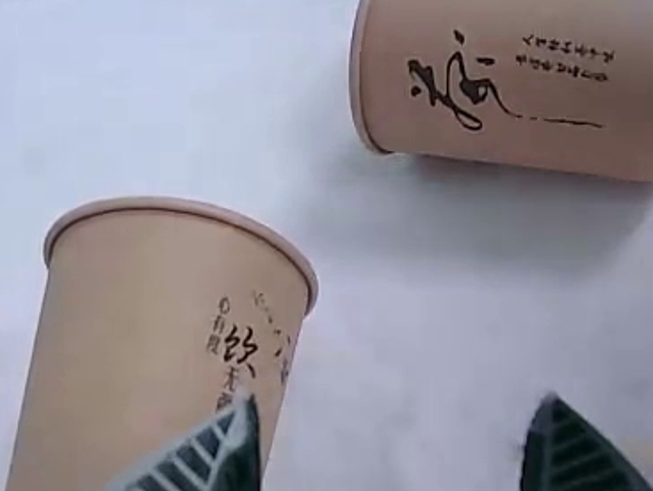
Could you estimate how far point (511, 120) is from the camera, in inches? 9.0 inches
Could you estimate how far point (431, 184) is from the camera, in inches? 10.7 inches
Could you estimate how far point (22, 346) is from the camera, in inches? 11.5 inches
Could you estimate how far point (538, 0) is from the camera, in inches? 8.6 inches
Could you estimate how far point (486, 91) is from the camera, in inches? 8.9 inches
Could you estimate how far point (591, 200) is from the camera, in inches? 9.7 inches
